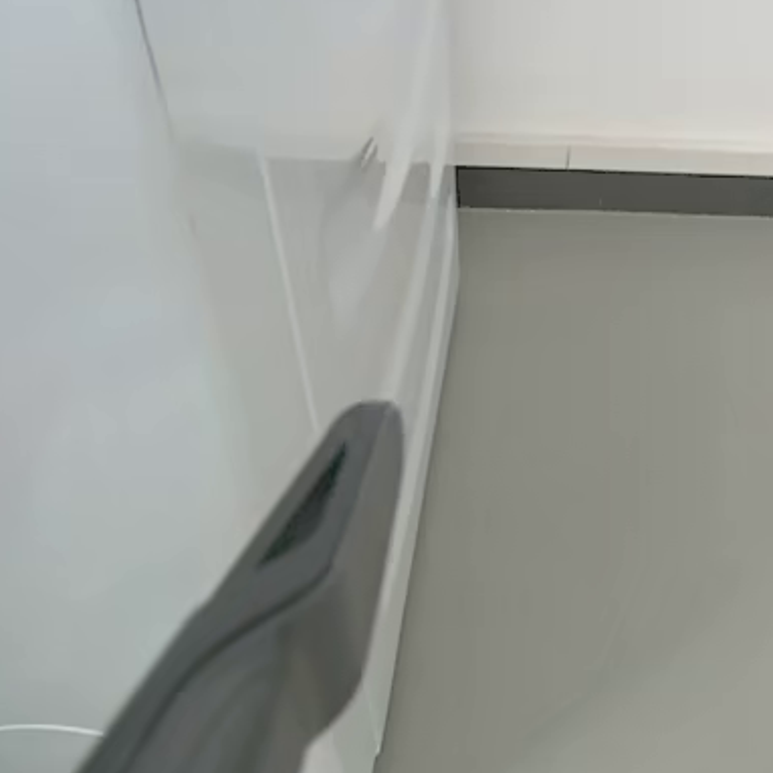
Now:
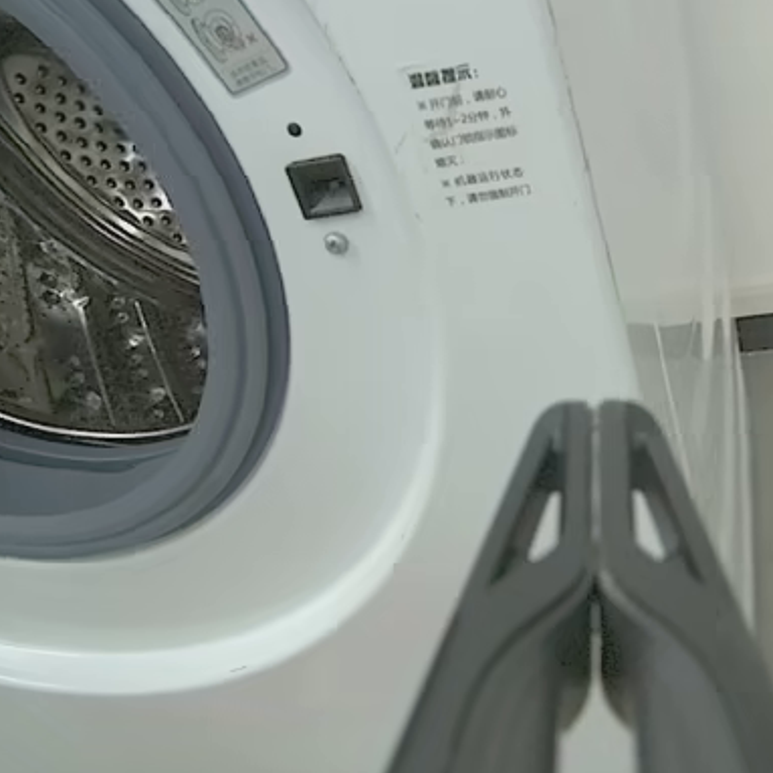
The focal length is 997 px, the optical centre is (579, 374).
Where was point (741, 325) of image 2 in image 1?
[461, 176]
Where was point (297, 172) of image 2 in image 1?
out of view
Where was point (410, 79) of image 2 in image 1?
out of view
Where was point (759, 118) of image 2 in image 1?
out of view
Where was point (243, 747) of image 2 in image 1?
out of view
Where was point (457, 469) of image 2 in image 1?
out of view
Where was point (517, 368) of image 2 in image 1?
out of view
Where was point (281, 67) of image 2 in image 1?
out of view
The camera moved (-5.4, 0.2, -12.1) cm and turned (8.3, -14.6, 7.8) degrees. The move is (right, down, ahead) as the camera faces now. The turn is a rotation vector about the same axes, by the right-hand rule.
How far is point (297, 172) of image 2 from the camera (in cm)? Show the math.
Match in image 1: out of view, so can't triangulate
Depth ≈ 35.8 cm
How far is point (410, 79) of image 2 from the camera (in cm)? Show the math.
Match in image 1: out of view, so can't triangulate
Depth ≈ 31.4 cm
